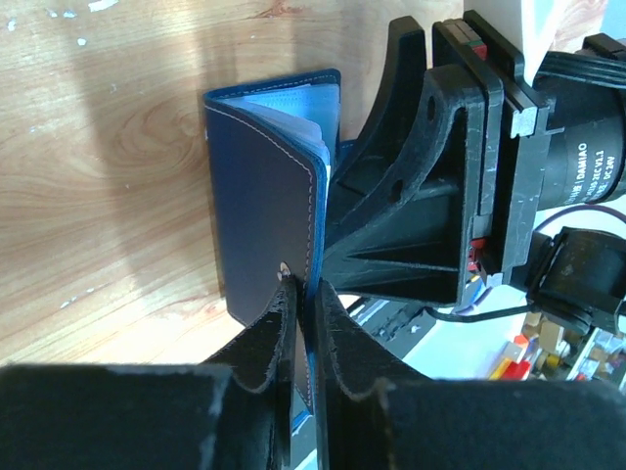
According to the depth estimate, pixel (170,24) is 14.7 cm from the camera.
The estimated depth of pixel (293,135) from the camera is 12.5 cm.
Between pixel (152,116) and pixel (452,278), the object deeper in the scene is pixel (452,278).
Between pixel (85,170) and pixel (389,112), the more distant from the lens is pixel (389,112).
